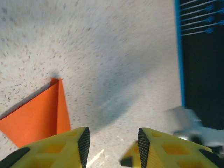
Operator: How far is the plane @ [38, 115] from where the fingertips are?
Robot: Approximately 121 millimetres.
